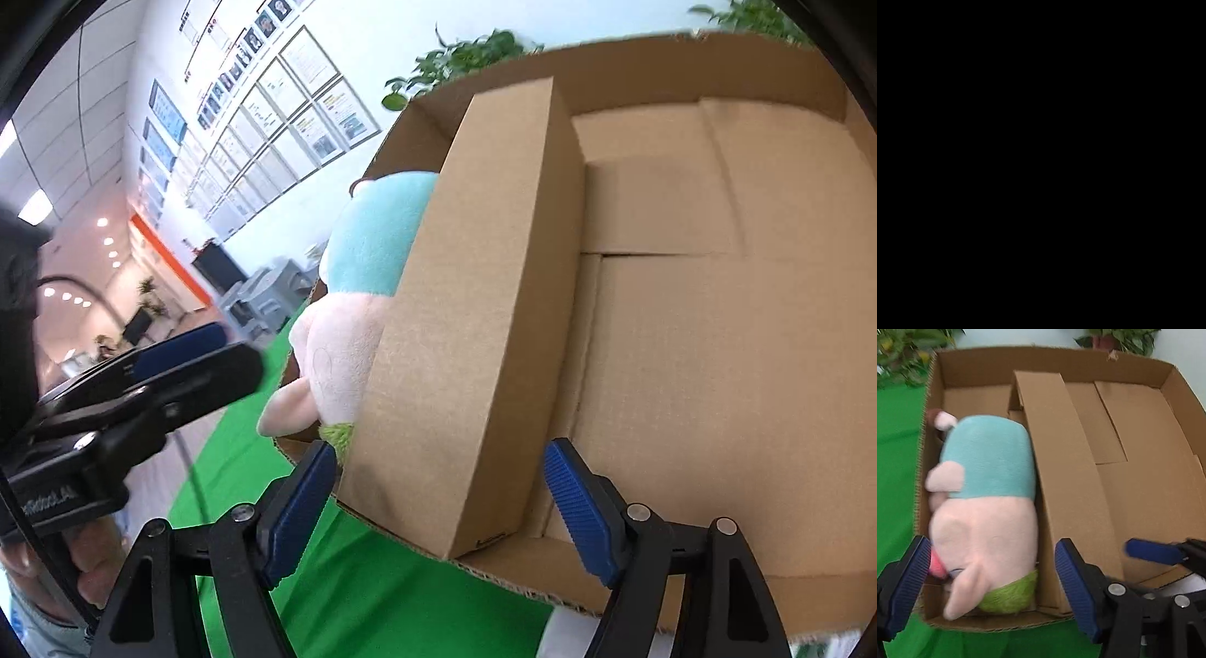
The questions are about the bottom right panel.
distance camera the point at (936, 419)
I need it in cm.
around 21.9cm

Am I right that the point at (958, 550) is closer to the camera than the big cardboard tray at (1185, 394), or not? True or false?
true

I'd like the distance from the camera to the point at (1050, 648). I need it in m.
around 0.225m

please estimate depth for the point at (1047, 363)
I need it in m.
around 0.357m

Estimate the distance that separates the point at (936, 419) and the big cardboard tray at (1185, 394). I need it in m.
around 0.448m

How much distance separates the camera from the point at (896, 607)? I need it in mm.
around 65mm

